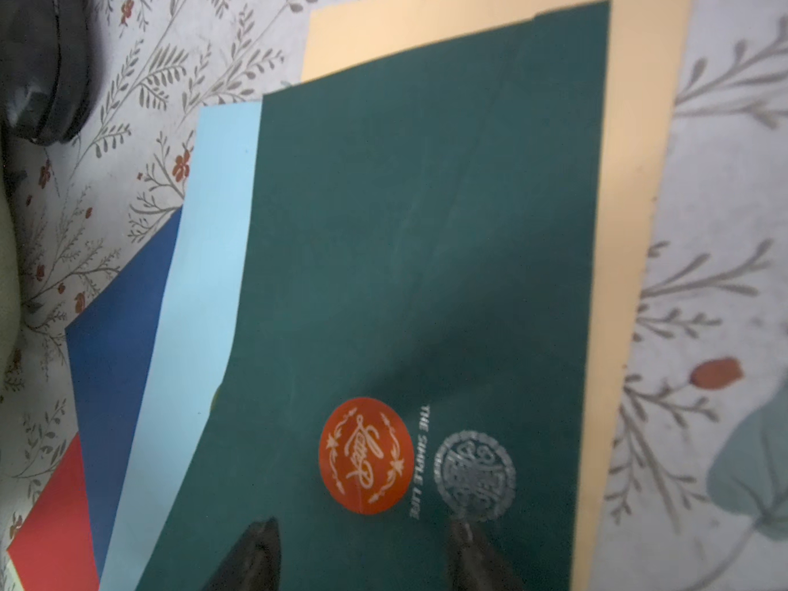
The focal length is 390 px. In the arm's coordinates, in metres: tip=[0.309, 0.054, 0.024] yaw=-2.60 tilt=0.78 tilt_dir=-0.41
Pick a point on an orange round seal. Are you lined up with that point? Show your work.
Orange round seal: at (366, 456)
Spot straight below the gripper: (390, 528)
Error right in the image ≈ -0.007 m
Error up in the image ≈ 0.018 m
Image right, in the arm's axes = (cos(yaw), sin(yaw)) = (cos(-2.60), sin(-2.60)) = (-0.857, -0.516)
Image up, in the arm's axes = (-sin(yaw), cos(yaw)) = (0.516, -0.857)
Move = error right · image right + error up · image up = -0.007 · (-0.857, -0.516) + 0.018 · (0.516, -0.857) = (0.015, -0.012) m
Goal = tip + move = (0.309, 0.054) + (0.015, -0.012) = (0.324, 0.042) m
Distance to move = √(0.015² + (-0.012)²) = 0.019 m
Lined up (within 0.02 m)? 0.019 < 0.02, so yes
